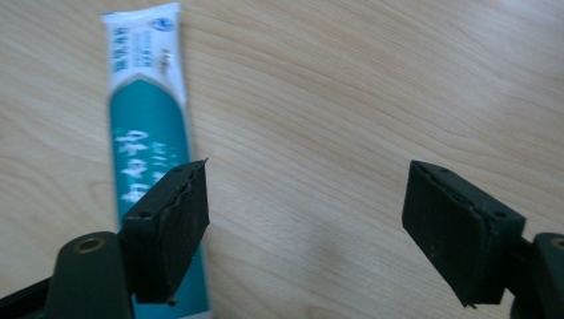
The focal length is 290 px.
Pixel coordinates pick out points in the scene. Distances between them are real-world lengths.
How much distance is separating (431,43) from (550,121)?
0.304 feet

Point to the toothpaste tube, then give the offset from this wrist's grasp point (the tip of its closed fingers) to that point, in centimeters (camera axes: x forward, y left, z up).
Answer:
(149, 133), offset (1.7, 6.8, 1.8)

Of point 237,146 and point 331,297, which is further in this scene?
point 237,146

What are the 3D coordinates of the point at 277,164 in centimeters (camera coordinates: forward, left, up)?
(15.4, 0.2, -0.3)

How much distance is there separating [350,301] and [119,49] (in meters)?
0.171

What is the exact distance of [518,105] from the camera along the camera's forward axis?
19.2 cm

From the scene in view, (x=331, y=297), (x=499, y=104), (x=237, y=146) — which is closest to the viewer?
(x=331, y=297)

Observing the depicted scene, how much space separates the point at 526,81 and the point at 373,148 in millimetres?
135

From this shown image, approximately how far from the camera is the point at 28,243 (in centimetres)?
12.5

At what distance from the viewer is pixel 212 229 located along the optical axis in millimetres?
137

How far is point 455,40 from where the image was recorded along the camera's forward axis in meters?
0.212

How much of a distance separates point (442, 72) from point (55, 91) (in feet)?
0.781

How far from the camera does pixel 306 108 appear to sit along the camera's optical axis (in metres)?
0.171

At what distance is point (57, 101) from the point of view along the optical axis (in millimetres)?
154

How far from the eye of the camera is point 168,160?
126mm

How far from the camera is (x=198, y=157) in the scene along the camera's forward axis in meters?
0.151

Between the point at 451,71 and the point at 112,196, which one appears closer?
the point at 112,196

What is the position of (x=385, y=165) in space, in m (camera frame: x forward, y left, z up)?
(0.161, -0.058, -0.003)
